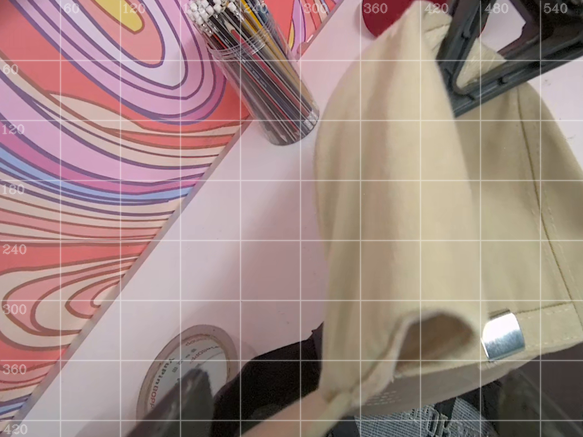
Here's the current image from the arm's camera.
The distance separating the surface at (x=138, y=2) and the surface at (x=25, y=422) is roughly 46.0 cm.
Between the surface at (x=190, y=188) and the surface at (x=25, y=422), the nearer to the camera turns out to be the surface at (x=25, y=422).
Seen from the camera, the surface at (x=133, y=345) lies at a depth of 46.9 cm.
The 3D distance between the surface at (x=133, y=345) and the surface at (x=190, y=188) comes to 21.3 cm.
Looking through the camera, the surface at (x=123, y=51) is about 47.2 cm away.
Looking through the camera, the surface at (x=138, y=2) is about 46.6 cm away.
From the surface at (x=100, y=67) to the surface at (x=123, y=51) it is 3.3 cm.
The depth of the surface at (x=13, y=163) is 43.6 cm.
